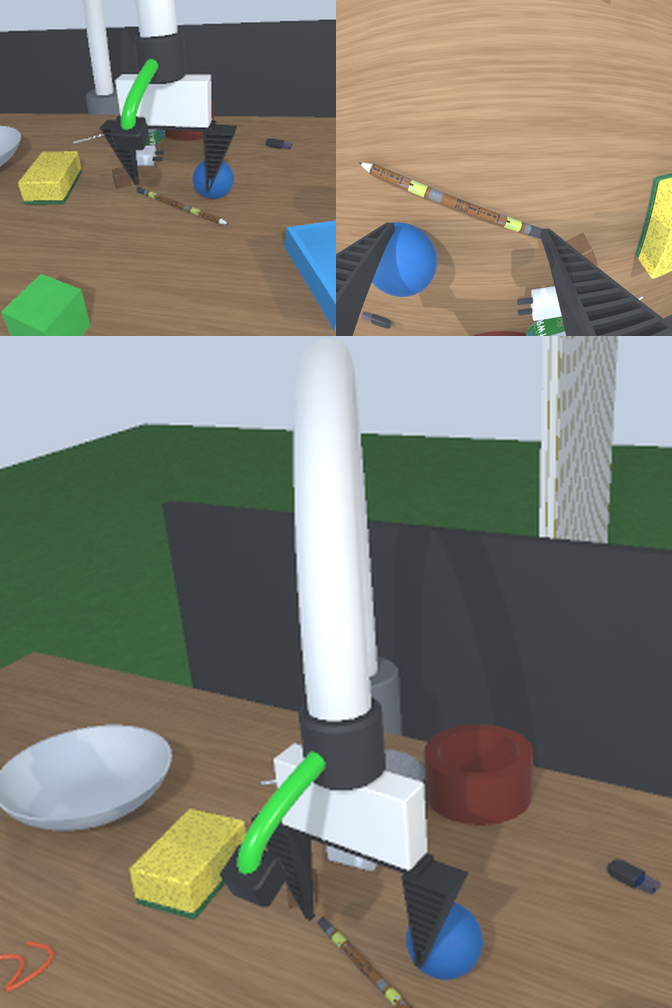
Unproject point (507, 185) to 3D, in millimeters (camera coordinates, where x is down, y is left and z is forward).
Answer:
(12, -3, 150)

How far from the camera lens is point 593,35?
4.54 inches

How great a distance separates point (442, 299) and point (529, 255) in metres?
0.109

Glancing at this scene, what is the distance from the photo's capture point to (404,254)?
4.58 inches

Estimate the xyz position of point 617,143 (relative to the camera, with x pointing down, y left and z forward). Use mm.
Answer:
(-18, -82, 144)

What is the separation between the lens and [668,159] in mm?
152

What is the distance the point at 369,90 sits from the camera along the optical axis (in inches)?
4.65

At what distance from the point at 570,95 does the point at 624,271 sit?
198mm

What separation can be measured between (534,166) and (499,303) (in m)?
0.156

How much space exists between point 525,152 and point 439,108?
0.061 metres

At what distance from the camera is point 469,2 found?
0.340 feet

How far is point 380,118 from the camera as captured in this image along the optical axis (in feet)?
0.413

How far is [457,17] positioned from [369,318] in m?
0.339

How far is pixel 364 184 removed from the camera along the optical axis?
14.2 cm

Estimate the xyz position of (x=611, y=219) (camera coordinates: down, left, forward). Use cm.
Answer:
(4.4, -9.2, 17.0)

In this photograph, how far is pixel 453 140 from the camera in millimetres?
136

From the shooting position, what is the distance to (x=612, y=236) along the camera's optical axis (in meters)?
0.178
